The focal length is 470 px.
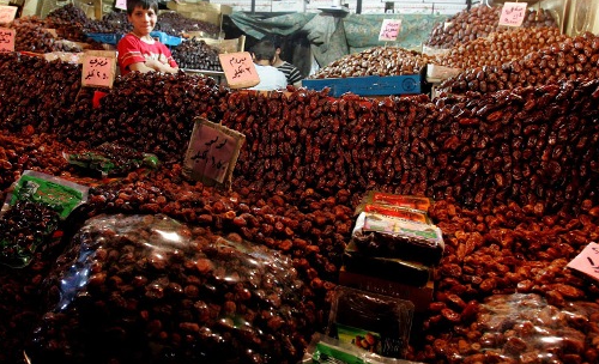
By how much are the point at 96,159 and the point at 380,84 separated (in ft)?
8.07

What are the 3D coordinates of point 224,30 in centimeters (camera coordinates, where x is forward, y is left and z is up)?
(994, 163, 329)

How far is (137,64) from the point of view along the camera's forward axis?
361 cm

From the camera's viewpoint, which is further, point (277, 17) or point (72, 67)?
point (277, 17)

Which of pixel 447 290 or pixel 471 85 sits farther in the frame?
pixel 471 85

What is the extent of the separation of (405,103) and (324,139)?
457 mm

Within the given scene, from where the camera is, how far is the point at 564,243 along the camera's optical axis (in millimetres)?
1955

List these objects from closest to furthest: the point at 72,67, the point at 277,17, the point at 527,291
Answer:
1. the point at 527,291
2. the point at 72,67
3. the point at 277,17

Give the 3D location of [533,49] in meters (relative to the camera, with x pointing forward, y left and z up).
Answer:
(4.42, -2.17, 1.23)

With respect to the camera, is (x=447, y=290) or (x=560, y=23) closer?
(x=447, y=290)

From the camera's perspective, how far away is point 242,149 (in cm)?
258

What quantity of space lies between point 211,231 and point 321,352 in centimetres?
60

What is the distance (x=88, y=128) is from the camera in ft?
10.1

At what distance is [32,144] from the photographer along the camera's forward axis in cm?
283

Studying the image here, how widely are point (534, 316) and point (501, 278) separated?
27cm

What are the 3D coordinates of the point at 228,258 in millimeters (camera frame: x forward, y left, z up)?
(1632, 250, -265)

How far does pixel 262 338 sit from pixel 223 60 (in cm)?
186

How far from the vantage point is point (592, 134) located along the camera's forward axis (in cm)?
217

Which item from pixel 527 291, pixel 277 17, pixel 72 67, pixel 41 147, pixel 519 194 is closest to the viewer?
pixel 527 291

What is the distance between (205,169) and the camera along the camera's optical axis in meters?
2.39

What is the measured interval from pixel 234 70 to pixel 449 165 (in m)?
1.43

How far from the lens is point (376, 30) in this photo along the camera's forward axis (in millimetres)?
8837

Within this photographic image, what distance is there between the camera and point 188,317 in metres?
1.44
